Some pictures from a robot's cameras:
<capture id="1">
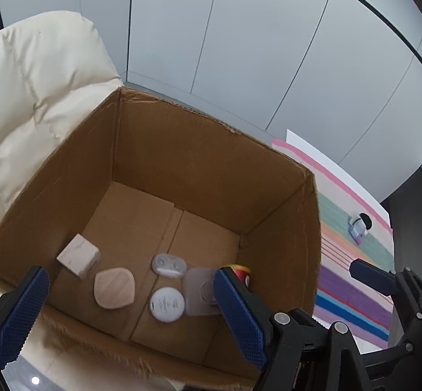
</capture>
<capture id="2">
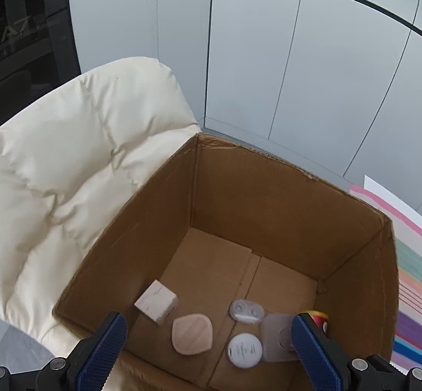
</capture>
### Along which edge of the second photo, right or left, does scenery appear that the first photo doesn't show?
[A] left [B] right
[A] left

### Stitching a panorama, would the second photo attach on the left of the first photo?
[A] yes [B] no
[A] yes

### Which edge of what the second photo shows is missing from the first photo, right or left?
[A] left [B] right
[A] left

